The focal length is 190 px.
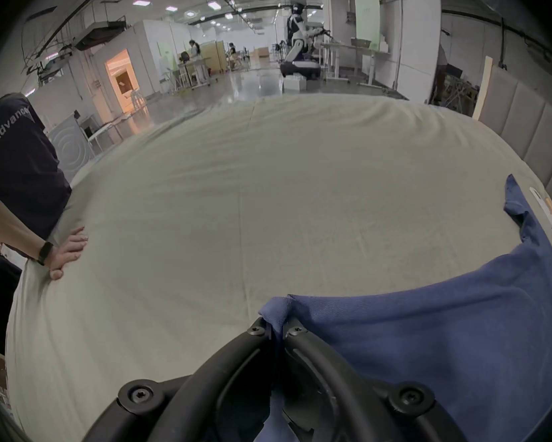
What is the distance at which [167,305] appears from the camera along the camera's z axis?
0.489ft

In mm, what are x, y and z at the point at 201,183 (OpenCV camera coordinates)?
(-108, -55, 258)

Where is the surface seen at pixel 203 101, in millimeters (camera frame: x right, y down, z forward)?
(-1241, -2080, 2726)

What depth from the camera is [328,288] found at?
5.80 inches

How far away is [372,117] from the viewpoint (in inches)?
14.63

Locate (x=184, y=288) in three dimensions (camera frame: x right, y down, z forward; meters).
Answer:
(-0.088, 0.062, 0.159)

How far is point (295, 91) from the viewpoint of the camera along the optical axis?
228.2 cm

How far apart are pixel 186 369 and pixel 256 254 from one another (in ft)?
0.40

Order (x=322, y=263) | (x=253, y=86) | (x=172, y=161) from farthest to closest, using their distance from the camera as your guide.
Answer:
(x=253, y=86) → (x=172, y=161) → (x=322, y=263)

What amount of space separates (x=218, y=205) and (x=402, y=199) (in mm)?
228

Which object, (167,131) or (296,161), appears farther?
(167,131)

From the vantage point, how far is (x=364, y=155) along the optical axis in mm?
265

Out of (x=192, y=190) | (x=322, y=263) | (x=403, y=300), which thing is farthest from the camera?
(x=192, y=190)

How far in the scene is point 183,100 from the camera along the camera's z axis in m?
3.19

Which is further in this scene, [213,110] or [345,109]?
[213,110]

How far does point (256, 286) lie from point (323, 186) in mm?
141

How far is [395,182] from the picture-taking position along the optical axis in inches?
8.70

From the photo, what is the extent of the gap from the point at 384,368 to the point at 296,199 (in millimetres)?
186

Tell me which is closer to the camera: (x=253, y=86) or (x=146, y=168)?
(x=146, y=168)

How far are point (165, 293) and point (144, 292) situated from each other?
30 mm

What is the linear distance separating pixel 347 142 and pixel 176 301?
0.33m

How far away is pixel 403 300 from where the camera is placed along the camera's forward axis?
0.12 metres

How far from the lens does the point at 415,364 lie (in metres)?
0.09
